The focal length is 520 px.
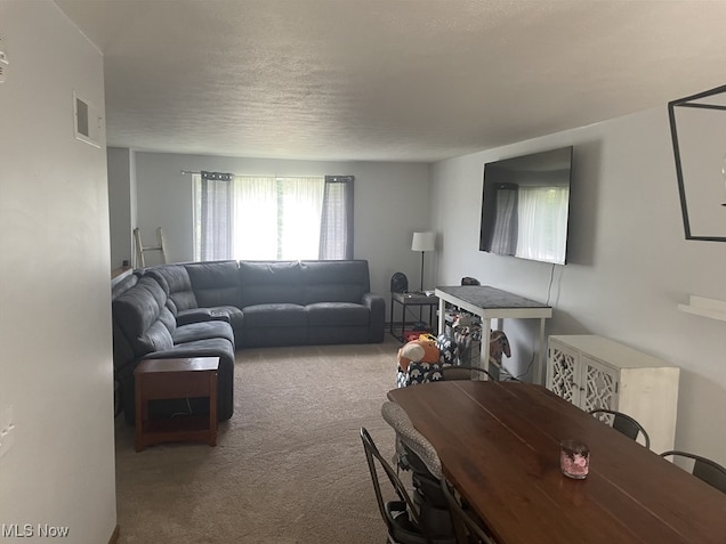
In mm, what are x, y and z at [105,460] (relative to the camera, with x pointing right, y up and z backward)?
(-1188, -869, -2409)

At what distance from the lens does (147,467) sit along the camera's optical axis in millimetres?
3309

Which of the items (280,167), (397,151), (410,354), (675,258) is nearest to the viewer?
(675,258)

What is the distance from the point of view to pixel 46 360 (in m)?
1.70

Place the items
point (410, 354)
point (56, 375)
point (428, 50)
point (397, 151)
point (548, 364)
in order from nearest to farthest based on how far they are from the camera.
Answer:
point (56, 375) → point (428, 50) → point (548, 364) → point (410, 354) → point (397, 151)

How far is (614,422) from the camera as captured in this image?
2.42 meters

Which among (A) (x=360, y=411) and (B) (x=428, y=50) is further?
(A) (x=360, y=411)

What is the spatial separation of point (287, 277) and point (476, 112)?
3.94 m

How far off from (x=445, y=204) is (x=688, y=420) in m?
4.26

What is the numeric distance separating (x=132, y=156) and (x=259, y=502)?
16.2 feet

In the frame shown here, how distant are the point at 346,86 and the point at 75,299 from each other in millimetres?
1677

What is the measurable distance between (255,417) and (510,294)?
99.5 inches

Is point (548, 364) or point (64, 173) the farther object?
point (548, 364)

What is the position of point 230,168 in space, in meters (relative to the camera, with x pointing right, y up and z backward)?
(-1.74, 1.36, -6.84)

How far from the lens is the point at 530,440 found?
2019 mm

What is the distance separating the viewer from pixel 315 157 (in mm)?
6658

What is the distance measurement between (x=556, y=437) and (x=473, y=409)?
40cm

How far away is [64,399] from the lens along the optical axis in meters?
1.87

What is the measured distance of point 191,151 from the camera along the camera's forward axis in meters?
6.25

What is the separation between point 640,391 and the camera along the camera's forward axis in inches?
115

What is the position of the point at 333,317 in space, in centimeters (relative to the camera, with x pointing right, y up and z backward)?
(-35, -55, -635)

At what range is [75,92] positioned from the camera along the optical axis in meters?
1.99
